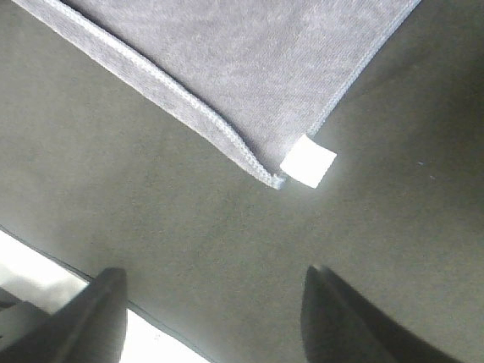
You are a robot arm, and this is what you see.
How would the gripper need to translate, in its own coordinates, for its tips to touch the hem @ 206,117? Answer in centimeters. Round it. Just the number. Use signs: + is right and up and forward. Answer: 0, 2, 17
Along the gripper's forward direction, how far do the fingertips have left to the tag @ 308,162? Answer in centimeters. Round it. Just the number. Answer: 15
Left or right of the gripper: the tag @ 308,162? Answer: right
